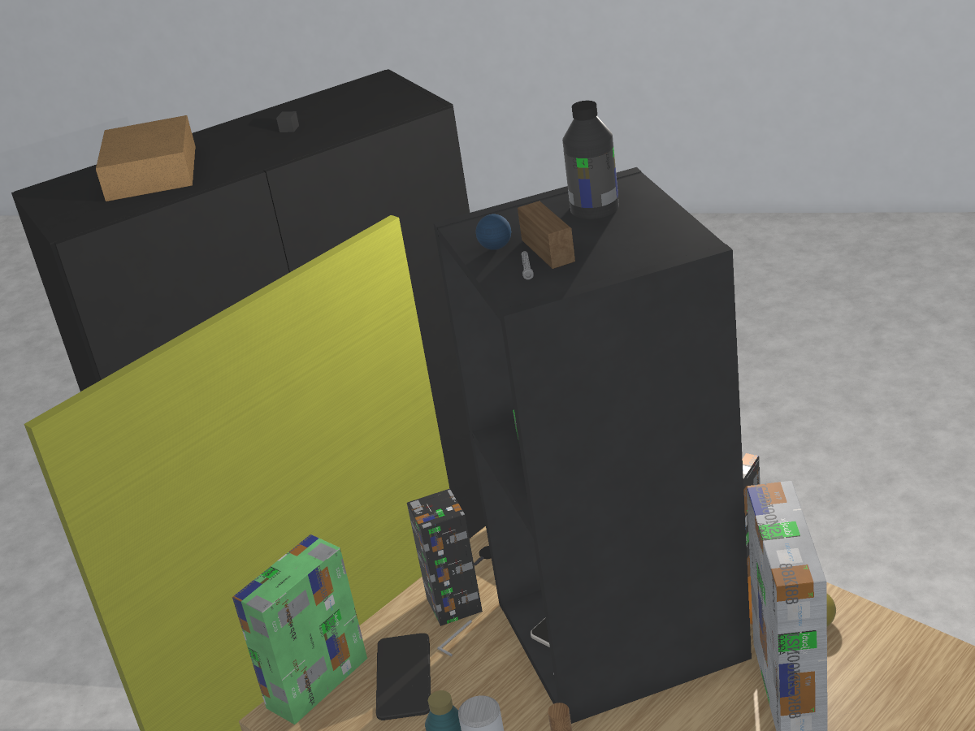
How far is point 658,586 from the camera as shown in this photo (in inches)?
72.01

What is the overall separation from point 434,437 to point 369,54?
2698 millimetres

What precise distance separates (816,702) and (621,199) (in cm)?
68.0

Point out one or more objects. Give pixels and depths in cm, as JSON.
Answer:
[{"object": "ball", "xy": [493, 231], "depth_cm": 166.3}, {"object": "bolt", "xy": [526, 266], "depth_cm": 162.4}]

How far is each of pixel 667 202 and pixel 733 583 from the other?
0.523 m

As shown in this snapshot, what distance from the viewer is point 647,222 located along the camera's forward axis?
1697mm

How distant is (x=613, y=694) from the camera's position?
1.898m

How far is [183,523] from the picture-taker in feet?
7.307

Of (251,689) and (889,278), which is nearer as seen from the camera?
(251,689)

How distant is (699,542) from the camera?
1816 millimetres

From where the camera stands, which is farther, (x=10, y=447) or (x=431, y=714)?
(x=10, y=447)

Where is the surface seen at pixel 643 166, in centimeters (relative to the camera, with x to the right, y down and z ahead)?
(55.1, -70.4, 496.1)

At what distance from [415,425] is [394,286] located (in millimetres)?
287

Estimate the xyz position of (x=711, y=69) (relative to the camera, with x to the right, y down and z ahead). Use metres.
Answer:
(0.751, -0.994, 4.699)

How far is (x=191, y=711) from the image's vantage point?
2.359 m

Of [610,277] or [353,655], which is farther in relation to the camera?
[353,655]

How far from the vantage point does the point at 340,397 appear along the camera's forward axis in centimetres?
240.7

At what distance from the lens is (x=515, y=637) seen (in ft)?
6.742
